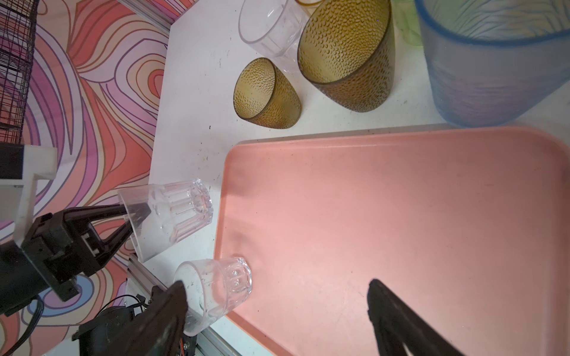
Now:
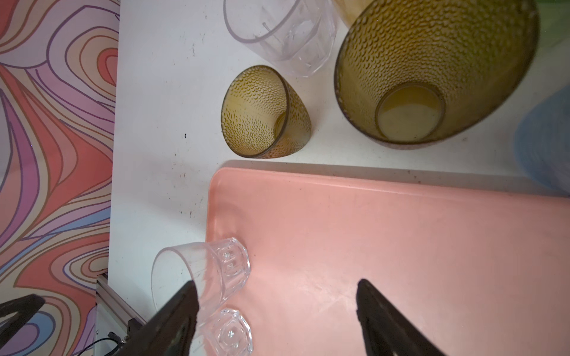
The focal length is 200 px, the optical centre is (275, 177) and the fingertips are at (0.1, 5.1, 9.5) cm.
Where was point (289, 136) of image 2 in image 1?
[279, 106]
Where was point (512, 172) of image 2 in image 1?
[436, 121]
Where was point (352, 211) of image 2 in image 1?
[329, 166]
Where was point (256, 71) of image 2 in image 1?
[258, 63]
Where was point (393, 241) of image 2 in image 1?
[357, 183]
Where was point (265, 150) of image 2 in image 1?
[259, 113]
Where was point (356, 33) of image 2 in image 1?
[311, 27]
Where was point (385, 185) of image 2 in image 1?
[350, 140]
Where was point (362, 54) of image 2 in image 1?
[321, 42]
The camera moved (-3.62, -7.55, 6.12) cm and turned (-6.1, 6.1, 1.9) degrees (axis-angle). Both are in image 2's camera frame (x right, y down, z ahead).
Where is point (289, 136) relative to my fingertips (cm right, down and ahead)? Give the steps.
Same point in image 1: (279, 106)
Lens distortion: small
Without the rotation = (279, 106) rotated by (6.1, -6.1, -1.9) degrees = (254, 81)
Parallax in y = 81 - 136 = -55 px
Pixels from centre = 81 - 177 = -96 px
Depth = (focal length * move down - pixels from centre * move ahead) / parallax = (200 * (-7.55) - (-96) * 6.12) / (-55) = (-1510 - (-587.52)) / (-55) = -922.48 / (-55) = 16.8 cm
Right of the camera = (x - centre x) * depth / focal length = (289 - 275) * 16.8 / 200 = 1.2 cm
Down from the camera = (y - centre y) * depth / focal length = (136 - 177) * 16.8 / 200 = -3.4 cm
From the fingertips = (right, down, depth) - fingertips = (1.2, -3.4, 16.8) - (0.1, 5.1, 9.5) = (1.1, -8.5, 7.3) cm
Between the fingers? no
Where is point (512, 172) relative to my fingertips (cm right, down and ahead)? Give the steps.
Same point in image 1: (436, 121)
Lens distortion: small
Without the rotation = (436, 121) rotated by (6.1, -6.1, -1.9) degrees = (406, 98)
Parallax in x = 406 - 512 = -106 px
Pixels from centre = 406 - 275 = 131 px
Depth = (focal length * move right - pixels from centre * move ahead) / parallax = (200 * (-3.62) - 131 * 6.12) / (-106) = (-724 - 801.72) / (-106) = -1525.72 / (-106) = 14.4 cm
Right of the camera = (x - centre x) * depth / focal length = (512 - 275) * 14.4 / 200 = 17.1 cm
Down from the camera = (y - centre y) * depth / focal length = (172 - 177) * 14.4 / 200 = -0.4 cm
From the fingertips = (right, down, depth) - fingertips = (17.1, -0.4, 14.4) - (0.1, 5.1, 9.5) = (17.0, -5.5, 4.9) cm
Between the fingers? no
